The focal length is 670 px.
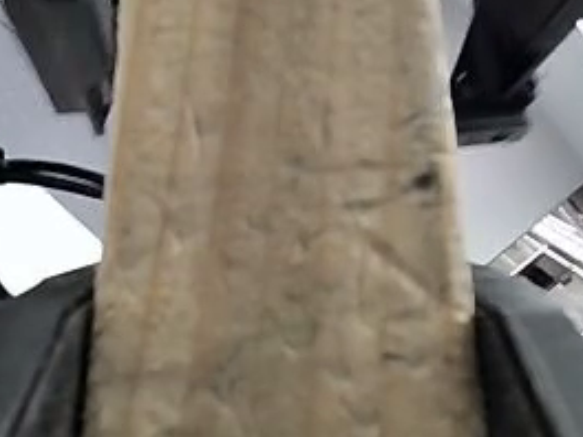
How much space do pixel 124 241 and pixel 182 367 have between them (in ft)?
0.053

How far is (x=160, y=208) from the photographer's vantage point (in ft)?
0.260

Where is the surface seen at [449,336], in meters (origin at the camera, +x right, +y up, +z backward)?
(0.018, -0.013, -0.075)

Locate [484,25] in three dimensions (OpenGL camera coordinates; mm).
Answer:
(37, 37, -130)

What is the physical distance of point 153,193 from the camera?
80 millimetres

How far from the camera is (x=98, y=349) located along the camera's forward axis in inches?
2.94

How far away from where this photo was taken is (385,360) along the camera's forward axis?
75 millimetres

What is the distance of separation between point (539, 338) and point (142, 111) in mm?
53

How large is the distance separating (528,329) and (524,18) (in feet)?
0.218

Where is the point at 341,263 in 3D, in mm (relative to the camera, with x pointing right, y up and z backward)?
(6, -5, -77)

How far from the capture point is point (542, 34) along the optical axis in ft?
0.377

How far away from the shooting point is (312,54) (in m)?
0.085

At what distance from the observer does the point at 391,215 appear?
7.9 centimetres

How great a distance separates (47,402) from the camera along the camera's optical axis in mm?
64

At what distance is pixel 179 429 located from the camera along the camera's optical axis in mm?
73
